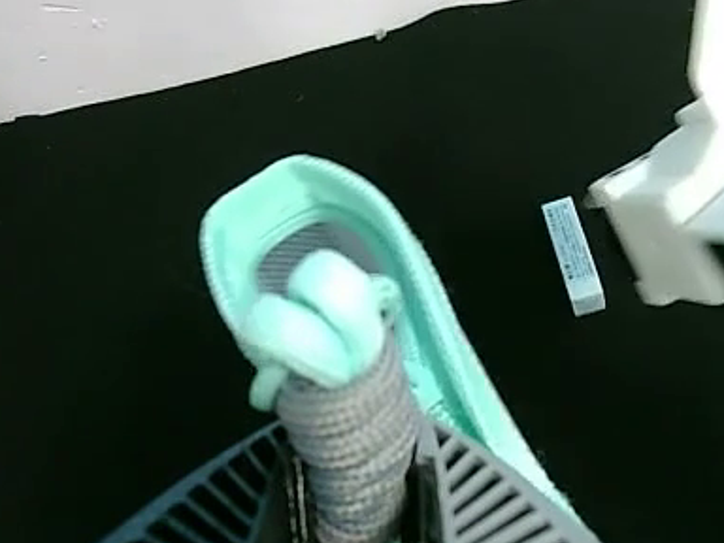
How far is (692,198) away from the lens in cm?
20.4

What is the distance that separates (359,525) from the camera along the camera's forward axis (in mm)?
123

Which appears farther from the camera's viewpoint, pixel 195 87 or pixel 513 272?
pixel 195 87

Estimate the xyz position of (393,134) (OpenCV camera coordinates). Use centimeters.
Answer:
(1.8, -7.9, 49.7)

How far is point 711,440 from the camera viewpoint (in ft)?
1.157

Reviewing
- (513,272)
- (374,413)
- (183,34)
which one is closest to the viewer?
(374,413)

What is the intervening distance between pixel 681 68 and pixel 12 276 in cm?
40.7

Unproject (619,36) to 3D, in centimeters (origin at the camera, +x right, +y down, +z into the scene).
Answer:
(14.4, -13.1, 48.1)

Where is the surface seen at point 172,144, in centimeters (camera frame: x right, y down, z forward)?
(-12.0, -8.0, 55.2)

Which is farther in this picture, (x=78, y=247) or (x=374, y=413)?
(x=78, y=247)

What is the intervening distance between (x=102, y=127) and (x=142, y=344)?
17.8 cm

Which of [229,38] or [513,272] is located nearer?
[513,272]

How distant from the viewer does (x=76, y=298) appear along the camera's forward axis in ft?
1.671

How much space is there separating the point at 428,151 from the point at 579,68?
0.312 feet

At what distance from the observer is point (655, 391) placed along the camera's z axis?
1.217 feet

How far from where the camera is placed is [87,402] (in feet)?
1.537

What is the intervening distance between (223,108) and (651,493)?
35.1 centimetres

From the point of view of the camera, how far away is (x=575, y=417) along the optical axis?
376mm

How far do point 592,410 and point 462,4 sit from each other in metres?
0.284

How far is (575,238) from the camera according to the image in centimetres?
41.6

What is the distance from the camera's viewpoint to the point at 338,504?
0.120 meters

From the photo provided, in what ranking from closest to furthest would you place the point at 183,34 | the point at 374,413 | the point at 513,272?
the point at 374,413
the point at 513,272
the point at 183,34

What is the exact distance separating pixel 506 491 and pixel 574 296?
0.995ft
